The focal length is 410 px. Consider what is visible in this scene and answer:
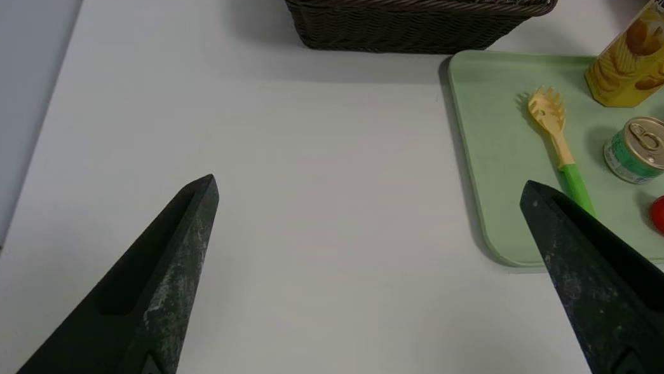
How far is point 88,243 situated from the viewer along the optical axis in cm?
34.7

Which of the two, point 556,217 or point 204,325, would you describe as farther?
point 204,325

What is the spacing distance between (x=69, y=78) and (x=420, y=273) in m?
0.404

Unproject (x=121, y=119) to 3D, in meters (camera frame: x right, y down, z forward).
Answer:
(-0.209, -0.067, 0.411)

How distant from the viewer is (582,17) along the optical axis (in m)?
0.561

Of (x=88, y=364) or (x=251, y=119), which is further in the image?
(x=251, y=119)

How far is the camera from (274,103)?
1.437ft

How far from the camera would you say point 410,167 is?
1.363ft

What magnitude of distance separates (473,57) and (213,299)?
39.5 centimetres

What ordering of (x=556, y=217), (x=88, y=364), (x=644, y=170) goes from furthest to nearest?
(x=644, y=170)
(x=556, y=217)
(x=88, y=364)

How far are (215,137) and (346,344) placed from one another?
0.765 ft

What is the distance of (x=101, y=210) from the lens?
36.2cm

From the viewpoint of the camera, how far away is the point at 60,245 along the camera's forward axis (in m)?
0.344

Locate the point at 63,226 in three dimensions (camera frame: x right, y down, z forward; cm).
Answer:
(-23.2, 3.4, 35.2)

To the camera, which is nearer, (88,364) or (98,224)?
(88,364)

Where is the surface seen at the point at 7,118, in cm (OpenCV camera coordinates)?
(-28.5, -6.0, 36.2)

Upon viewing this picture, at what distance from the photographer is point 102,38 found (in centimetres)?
45.8

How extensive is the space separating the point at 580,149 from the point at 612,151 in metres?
0.030

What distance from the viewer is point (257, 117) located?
0.427 meters

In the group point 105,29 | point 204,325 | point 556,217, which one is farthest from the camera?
point 105,29

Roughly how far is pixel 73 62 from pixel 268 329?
350 mm

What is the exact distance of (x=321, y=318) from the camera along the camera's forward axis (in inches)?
13.24

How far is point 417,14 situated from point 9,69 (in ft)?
1.257
